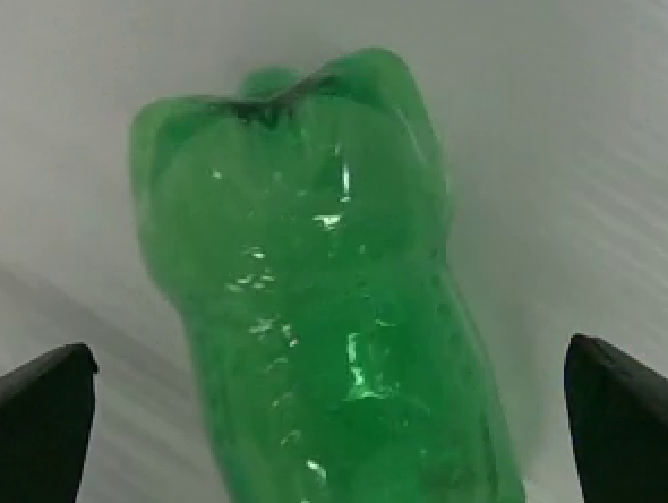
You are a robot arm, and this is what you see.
1. Find the distance between the surface at (148, 211) and the camera.
~17.4 centimetres
2. So how far is the surface at (268, 497) from the surface at (148, 182)?
~6.5 centimetres
3. Tell me whether the surface at (420, 374) is closer to the camera than the surface at (641, 282).
yep
4. Need depth of the surface at (209, 173) from the camera.
~16.6 centimetres
